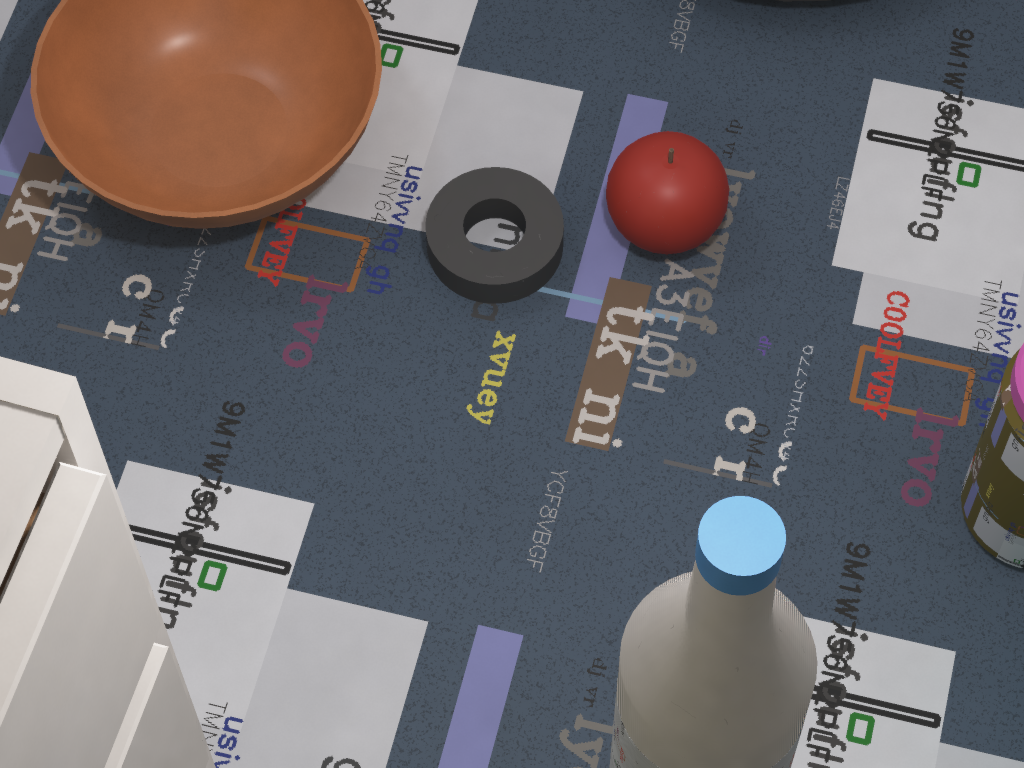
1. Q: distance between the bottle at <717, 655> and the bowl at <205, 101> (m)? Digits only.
0.52
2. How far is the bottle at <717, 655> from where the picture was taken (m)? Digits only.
0.86
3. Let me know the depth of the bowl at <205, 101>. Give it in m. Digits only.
1.25
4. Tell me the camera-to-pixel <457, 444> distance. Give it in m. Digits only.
1.16
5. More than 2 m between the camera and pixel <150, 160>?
No
